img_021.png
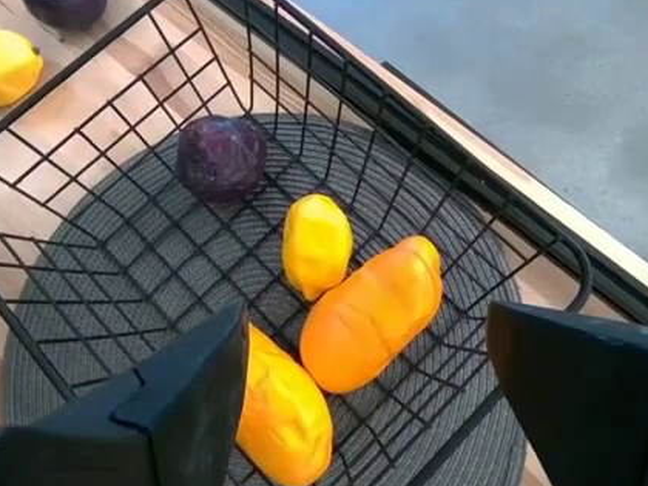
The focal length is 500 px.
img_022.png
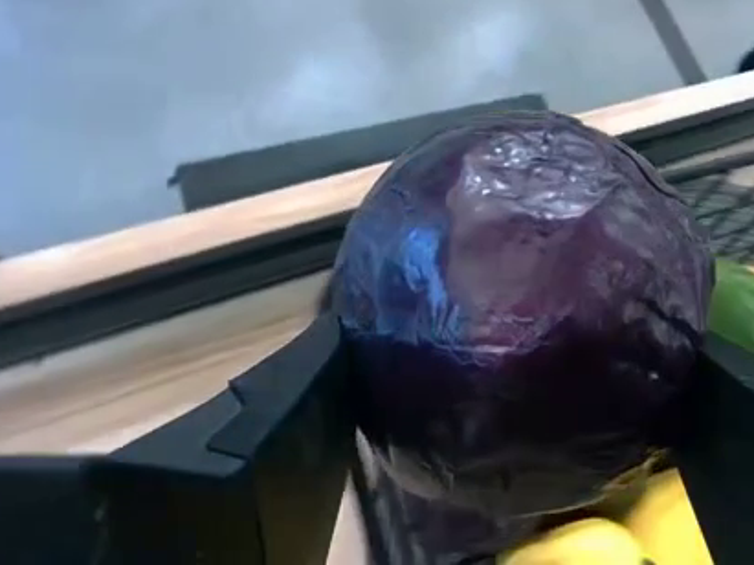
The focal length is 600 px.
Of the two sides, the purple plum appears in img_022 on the right.
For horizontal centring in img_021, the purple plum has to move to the right.
